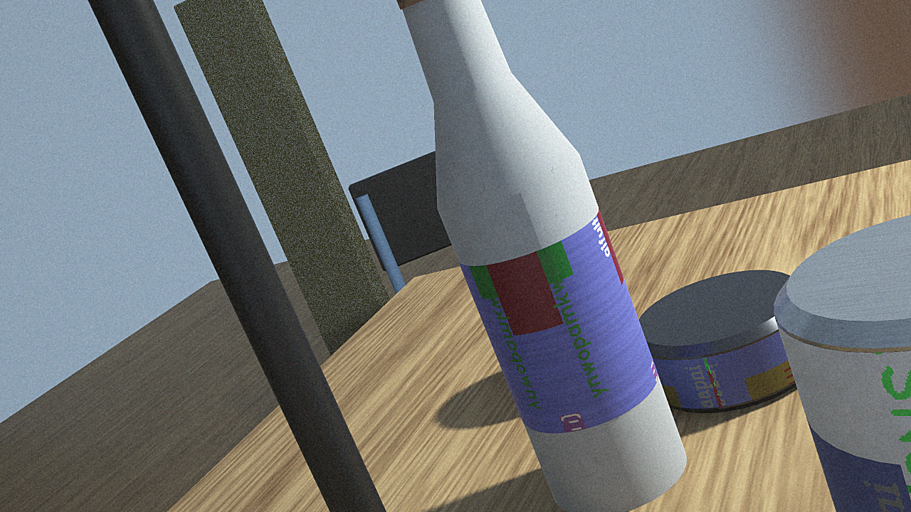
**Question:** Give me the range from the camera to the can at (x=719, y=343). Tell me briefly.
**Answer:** From the lens, the can at (x=719, y=343) is about 413 mm away.

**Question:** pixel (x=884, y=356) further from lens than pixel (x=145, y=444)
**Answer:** nope

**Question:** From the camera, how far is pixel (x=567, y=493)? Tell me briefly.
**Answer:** The range from the camera to pixel (x=567, y=493) is 390 mm.

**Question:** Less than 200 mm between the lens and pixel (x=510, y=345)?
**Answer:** nope

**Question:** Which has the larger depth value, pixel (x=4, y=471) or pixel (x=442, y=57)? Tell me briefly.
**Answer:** Of pixel (x=4, y=471) and pixel (x=442, y=57), the one with the larger depth is pixel (x=4, y=471).

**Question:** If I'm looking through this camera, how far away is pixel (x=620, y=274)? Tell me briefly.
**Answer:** Along the camera's viewing axis, pixel (x=620, y=274) is 378 mm out.

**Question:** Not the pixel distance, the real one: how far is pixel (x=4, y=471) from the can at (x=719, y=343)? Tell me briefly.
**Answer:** Straight-line distance, pixel (x=4, y=471) to the can at (x=719, y=343): 4272 mm.

